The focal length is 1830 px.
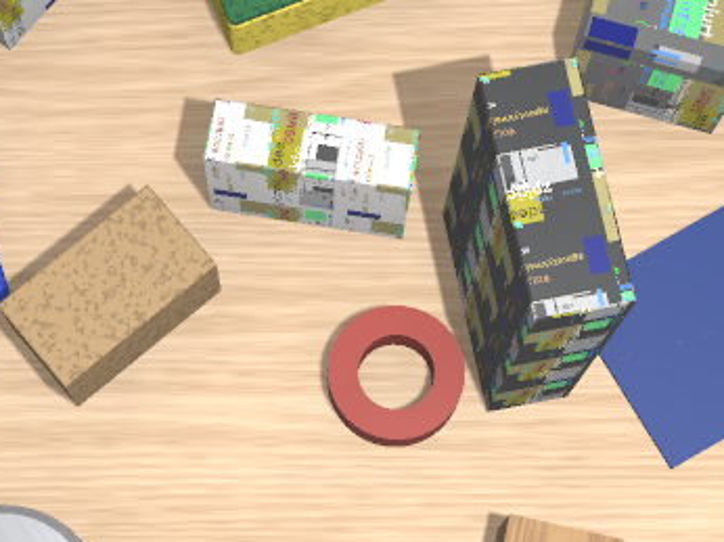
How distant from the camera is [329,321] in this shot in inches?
31.16

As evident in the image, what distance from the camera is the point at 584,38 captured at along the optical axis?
0.759 meters

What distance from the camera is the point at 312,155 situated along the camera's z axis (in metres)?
0.736

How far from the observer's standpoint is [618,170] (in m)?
0.813

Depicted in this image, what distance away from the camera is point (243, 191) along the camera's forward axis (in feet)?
2.524
